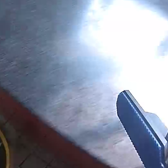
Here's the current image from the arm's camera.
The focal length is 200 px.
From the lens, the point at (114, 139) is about 23.9 centimeters away.
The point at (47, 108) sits 22.7 centimeters from the camera.
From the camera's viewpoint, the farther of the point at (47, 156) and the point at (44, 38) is the point at (47, 156).
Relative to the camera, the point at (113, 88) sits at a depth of 26.2 centimeters.
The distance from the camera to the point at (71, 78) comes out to 24.9 centimeters.
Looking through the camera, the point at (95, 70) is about 26.4 centimeters away.
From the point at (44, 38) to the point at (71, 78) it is 6.7 centimeters.
